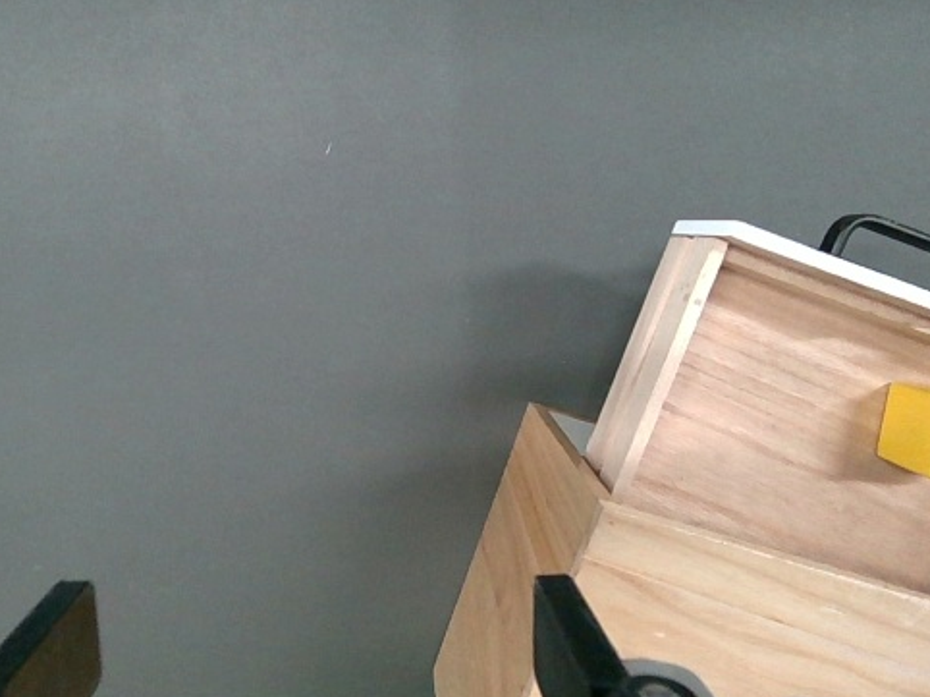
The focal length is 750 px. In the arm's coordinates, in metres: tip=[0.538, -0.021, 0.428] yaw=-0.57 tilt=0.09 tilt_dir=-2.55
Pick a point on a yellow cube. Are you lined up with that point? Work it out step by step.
Yellow cube: pixel (929, 431)
Spot straight below the gripper: (373, 328)
Gap right in the picture: about 0.335 m
Gap up in the picture: about -0.042 m
Picture right, in the arm's axes = (cos(yaw), sin(yaw)) = (cos(-0.57), sin(-0.57)) = (0.842, -0.540)
Picture up, in the arm's axes = (-sin(yaw), cos(yaw)) = (0.540, 0.842)
Move = gap right * picture right + gap up * picture up = 0.335 * (0.842, -0.540) + (-0.042) * (0.540, 0.842) = (0.259, -0.216) m
Goal = tip + move = (0.538, -0.021) + (0.259, -0.216) = (0.797, -0.237) m
Length of the move = sqrt(0.259^2 + (-0.216)^2) = 0.337 m
Lined up (within 0.02 m)? 0.337 >= 0.02, so no
